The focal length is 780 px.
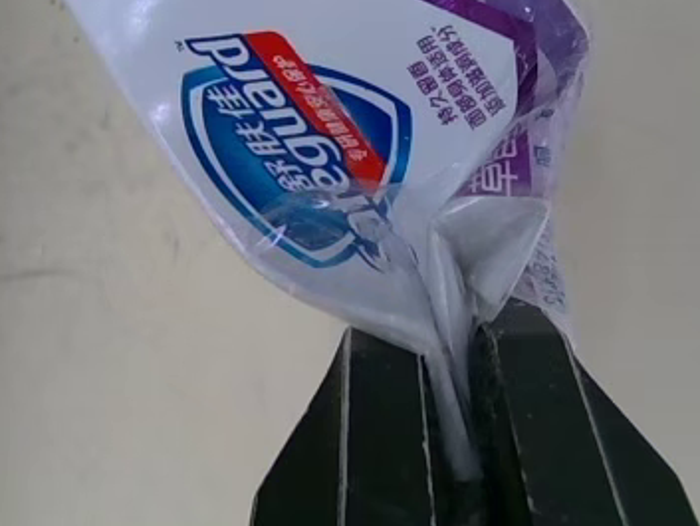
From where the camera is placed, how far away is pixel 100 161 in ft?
0.56

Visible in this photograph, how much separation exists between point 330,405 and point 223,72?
0.186ft

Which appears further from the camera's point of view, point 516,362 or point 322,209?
point 322,209

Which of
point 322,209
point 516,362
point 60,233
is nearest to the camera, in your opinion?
point 516,362

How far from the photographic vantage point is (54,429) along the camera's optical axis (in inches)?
6.65

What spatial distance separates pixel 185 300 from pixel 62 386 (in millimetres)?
32

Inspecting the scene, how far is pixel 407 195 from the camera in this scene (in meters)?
0.10

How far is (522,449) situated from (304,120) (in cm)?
5.8

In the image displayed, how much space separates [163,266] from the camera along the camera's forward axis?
0.573 ft

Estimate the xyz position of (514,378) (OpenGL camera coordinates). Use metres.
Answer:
(0.015, -0.011, -0.072)

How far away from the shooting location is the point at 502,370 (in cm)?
7.3

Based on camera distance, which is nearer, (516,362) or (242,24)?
(516,362)

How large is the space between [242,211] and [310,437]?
0.04 meters

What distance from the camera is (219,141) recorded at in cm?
10.5

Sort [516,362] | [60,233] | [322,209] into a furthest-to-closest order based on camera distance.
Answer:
[60,233], [322,209], [516,362]

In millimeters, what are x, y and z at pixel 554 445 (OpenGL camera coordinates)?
(17, -16, -66)

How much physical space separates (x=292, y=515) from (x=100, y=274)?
0.12m

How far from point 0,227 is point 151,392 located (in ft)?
0.16

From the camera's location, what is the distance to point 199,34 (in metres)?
0.11

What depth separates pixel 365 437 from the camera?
67mm

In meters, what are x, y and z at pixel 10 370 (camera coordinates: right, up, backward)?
(-0.072, -0.023, -0.165)

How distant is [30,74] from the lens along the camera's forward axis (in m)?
0.16
